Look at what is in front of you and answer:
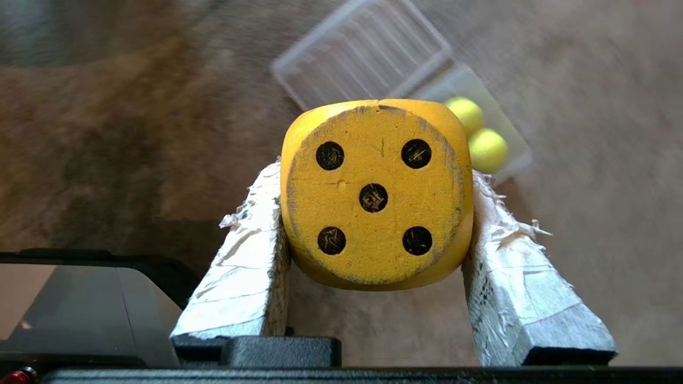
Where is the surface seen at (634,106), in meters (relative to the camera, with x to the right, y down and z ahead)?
(0.519, -0.157, 0.609)

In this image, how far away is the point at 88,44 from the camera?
621 millimetres

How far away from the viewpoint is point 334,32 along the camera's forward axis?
611mm

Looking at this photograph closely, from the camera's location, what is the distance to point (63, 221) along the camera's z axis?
1.995ft

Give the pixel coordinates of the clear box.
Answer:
(512,159)

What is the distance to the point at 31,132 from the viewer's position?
61.5cm

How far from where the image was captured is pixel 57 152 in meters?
0.614

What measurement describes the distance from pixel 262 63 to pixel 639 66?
67.6 cm

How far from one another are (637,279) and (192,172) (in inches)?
31.68

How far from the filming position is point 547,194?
604 millimetres

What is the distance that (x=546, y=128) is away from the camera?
60.8 centimetres

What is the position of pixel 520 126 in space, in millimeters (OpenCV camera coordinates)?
(314, -121, 608)

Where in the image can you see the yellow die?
(376, 194)

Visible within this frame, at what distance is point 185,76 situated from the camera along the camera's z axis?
0.616 metres

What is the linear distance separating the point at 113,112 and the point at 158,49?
139 millimetres

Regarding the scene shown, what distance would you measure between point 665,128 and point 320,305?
686 mm
